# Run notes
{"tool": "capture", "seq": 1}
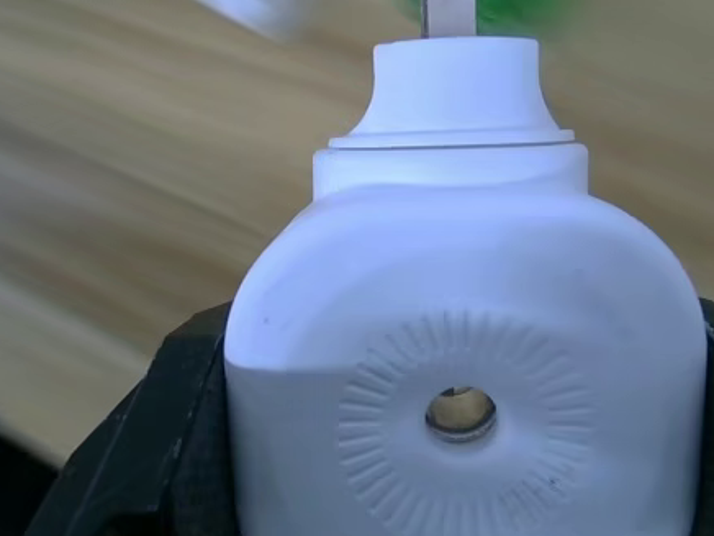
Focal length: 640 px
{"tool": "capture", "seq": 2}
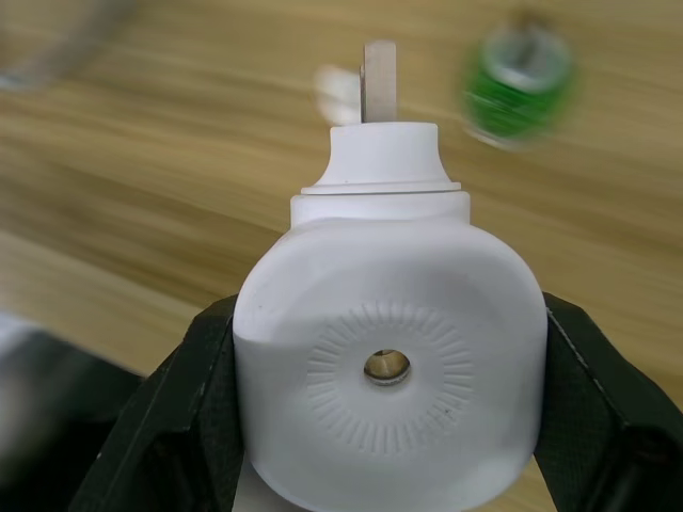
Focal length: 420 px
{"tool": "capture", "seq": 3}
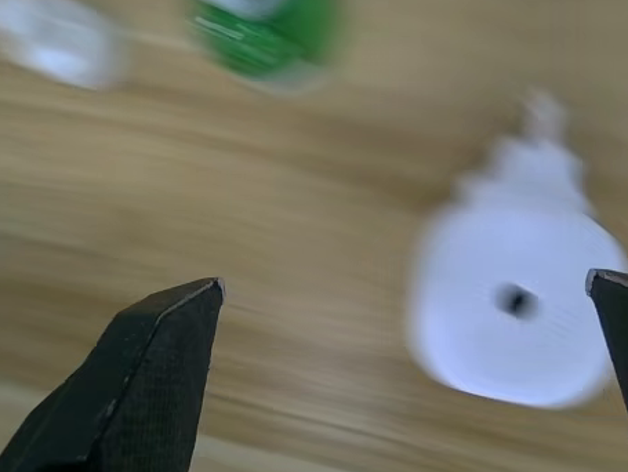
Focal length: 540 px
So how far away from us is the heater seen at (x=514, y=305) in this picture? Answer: 14.4 cm.
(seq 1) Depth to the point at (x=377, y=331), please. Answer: 7.2 cm.
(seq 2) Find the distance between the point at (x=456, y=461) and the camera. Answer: 7.9 cm.
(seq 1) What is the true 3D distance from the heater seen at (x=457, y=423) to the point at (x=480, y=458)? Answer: 0.5 cm.
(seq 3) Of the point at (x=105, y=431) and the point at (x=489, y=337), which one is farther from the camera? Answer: The point at (x=489, y=337).
